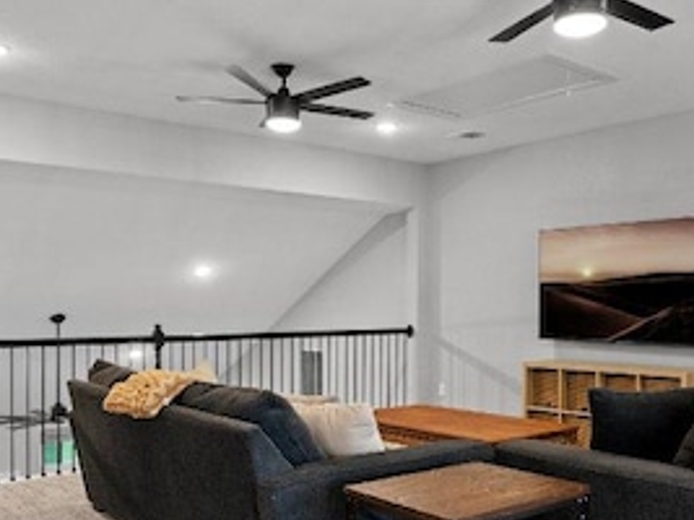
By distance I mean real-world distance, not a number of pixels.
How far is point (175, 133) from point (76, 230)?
1549 millimetres

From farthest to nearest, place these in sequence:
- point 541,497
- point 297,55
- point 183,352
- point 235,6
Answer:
point 183,352 → point 297,55 → point 235,6 → point 541,497

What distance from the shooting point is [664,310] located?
580 cm

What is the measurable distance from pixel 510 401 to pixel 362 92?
3117 mm

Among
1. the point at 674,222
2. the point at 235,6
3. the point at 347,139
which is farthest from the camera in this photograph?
the point at 347,139

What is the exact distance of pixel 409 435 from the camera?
4564 mm

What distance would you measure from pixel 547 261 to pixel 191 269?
3.66 m

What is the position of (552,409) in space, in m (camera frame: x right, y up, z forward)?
(1.64, -1.19, 6.48)

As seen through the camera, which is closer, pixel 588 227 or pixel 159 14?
pixel 159 14

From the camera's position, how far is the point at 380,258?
8920 mm

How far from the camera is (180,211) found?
292 inches

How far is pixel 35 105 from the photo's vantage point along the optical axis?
225 inches

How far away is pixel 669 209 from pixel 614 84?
1.23 metres

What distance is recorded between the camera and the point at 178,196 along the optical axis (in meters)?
7.08

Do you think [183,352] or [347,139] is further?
[183,352]

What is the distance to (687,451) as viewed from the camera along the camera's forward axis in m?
2.81

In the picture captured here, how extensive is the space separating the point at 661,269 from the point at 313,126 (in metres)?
2.77

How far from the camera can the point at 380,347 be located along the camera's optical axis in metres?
8.04

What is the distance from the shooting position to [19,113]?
18.5 feet

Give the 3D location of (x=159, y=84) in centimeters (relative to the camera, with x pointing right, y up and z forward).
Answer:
(-113, 107, 528)

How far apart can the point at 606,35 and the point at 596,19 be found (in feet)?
4.59

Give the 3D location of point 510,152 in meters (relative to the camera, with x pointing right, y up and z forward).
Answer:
(1.42, 0.92, 7.16)
